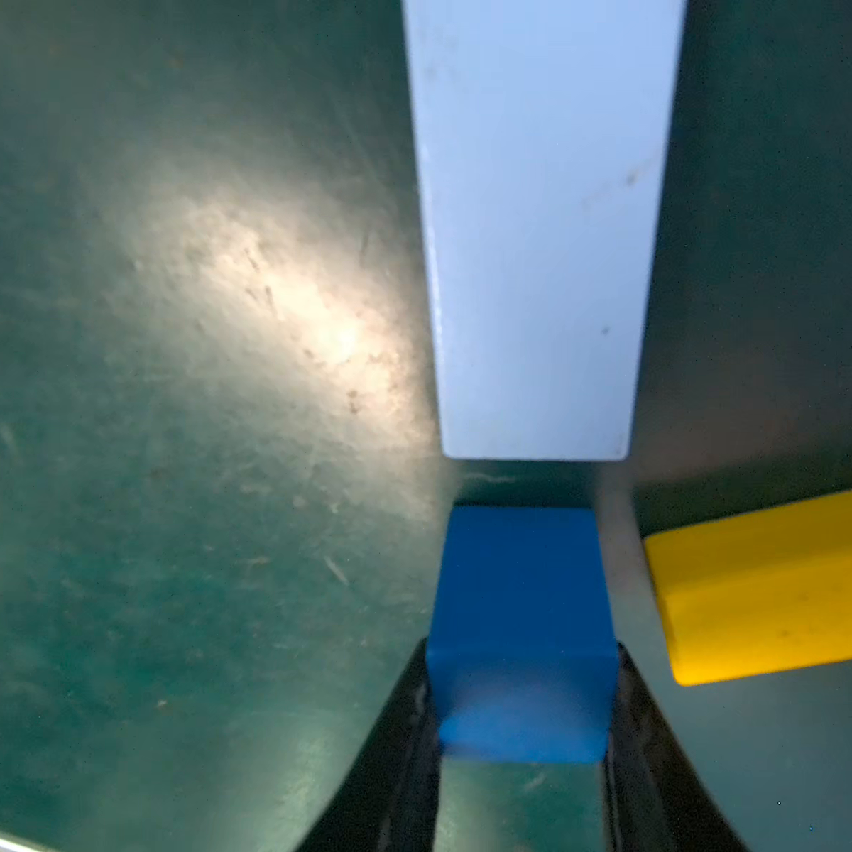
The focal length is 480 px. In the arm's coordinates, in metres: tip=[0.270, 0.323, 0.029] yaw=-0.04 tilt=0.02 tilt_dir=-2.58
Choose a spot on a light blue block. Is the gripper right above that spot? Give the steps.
Light blue block: pixel (542, 81)
Going straight down, the gripper lands at: (523, 692)
Offset right in the picture ≈ 0.000 m
Offset up in the picture ≈ 0.095 m
Picture right, in the arm's axes = (cos(yaw), sin(yaw)) = (cos(-0.04), sin(-0.04)) = (0.999, -0.040)
Picture up, in the arm's axes = (-sin(yaw), cos(yaw)) = (0.040, 0.999)
Move = offset right * picture right + offset up * picture up = 0.000 * (0.999, -0.040) + 0.095 * (0.040, 0.999) = (0.004, 0.095) m
Goal = tip + move = (0.270, 0.323) + (0.004, 0.095) = (0.274, 0.418) m
Length of the move = sqrt(0.004^2 + 0.095^2) = 0.095 m
Lined up (within 0.02 m)? 0.095 >= 0.02, so no
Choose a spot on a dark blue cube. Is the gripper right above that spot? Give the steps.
Dark blue cube: pixel (524, 637)
Going straight down, the gripper lands at: (523, 692)
Offset right in the picture ≈ 0.000 m
Offset up in the picture ≈ 0.026 m
Picture right, in the arm's axes = (cos(yaw), sin(yaw)) = (cos(-0.04), sin(-0.04)) = (0.999, -0.040)
Picture up, in the arm's axes = (-sin(yaw), cos(yaw)) = (0.040, 0.999)
Move = offset right * picture right + offset up * picture up = 0.000 * (0.999, -0.040) + 0.026 * (0.040, 0.999) = (0.001, 0.026) m
Goal = tip + move = (0.270, 0.323) + (0.001, 0.026) = (0.271, 0.349) m
Length of the move = sqrt(0.001^2 + 0.026^2) = 0.026 m
Lined up (within 0.02 m)? 0.026 >= 0.02, so no
